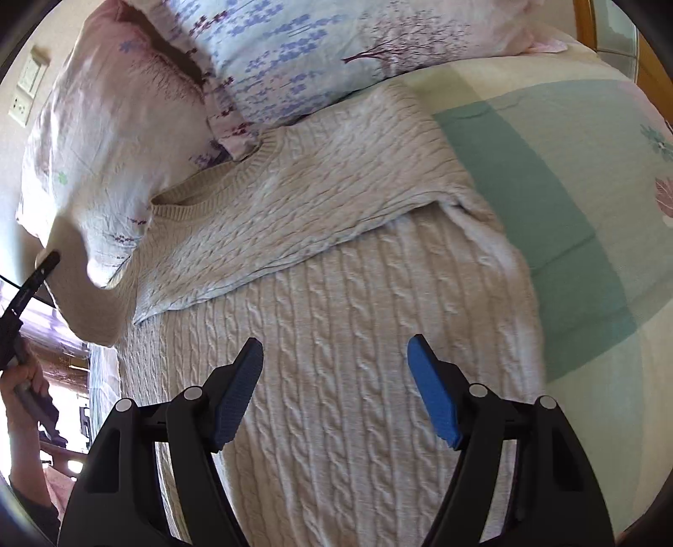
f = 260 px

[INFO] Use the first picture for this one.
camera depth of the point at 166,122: 218 millimetres
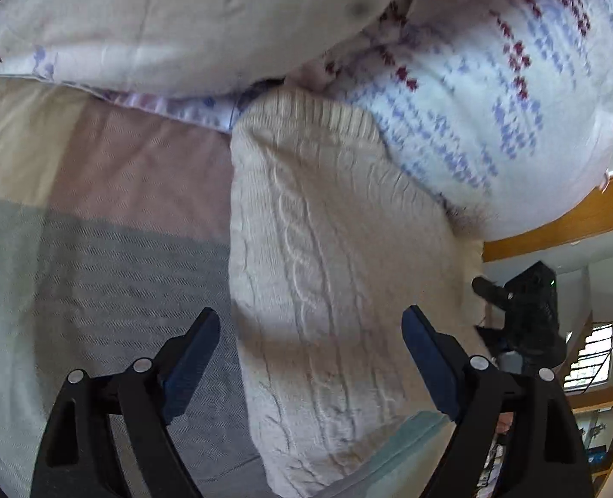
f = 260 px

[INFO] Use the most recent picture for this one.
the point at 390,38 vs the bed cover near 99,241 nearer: the bed cover near 99,241
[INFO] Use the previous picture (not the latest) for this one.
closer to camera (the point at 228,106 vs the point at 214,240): the point at 214,240
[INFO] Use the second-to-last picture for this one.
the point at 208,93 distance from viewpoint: 231 millimetres
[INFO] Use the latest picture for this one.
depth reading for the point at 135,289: 100 millimetres
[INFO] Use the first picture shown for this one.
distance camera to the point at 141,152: 228 millimetres
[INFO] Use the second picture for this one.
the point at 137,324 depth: 98 millimetres
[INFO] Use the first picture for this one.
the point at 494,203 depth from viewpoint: 116 millimetres
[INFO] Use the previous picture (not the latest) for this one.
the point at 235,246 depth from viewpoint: 185 millimetres
